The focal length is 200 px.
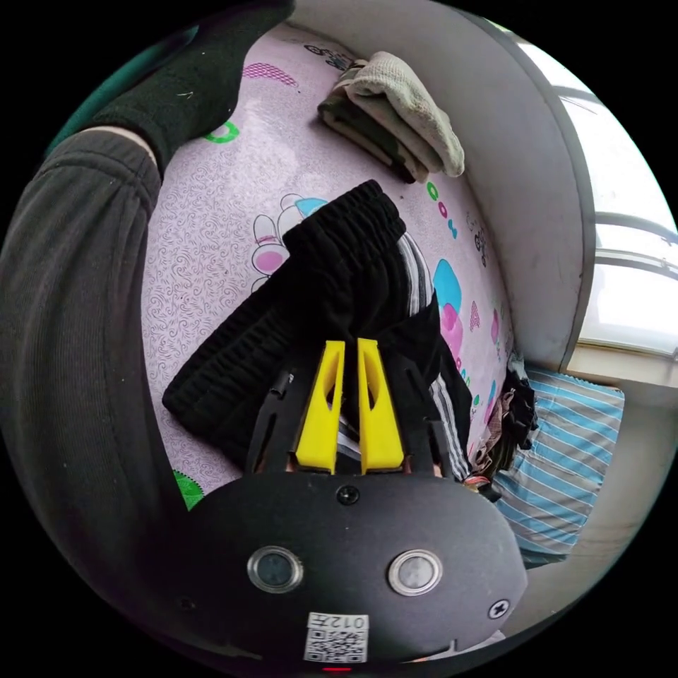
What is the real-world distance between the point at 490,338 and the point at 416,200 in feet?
2.360

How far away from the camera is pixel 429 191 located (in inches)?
15.74

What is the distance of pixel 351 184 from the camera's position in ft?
0.870

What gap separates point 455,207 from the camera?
19.62 inches

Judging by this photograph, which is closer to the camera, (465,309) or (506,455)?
(465,309)

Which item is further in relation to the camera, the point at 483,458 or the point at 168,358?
the point at 483,458

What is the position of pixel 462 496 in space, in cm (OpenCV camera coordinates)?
(3.7, 4.7, 4.4)

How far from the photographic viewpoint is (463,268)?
0.534 meters

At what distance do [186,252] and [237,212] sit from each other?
74 mm

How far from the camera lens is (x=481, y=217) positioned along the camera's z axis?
2.208 feet

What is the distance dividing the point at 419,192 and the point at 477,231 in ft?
1.511

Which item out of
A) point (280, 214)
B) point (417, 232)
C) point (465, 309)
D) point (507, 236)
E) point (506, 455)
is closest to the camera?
point (280, 214)

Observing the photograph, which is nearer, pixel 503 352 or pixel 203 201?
pixel 203 201

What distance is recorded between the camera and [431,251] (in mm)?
409

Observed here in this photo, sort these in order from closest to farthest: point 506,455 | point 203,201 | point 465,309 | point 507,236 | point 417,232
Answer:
point 203,201
point 417,232
point 465,309
point 507,236
point 506,455

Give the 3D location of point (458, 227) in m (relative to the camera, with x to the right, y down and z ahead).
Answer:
(0.363, -0.373, 0.506)

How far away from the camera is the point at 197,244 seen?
160 mm

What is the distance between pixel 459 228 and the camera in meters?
0.513

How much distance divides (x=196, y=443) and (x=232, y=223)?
251 millimetres

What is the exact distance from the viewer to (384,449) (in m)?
0.065

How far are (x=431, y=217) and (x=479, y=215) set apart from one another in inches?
20.93

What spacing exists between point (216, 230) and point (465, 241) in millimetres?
695

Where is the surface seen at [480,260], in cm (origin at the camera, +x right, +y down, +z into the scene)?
(54.6, -33.6, 64.2)
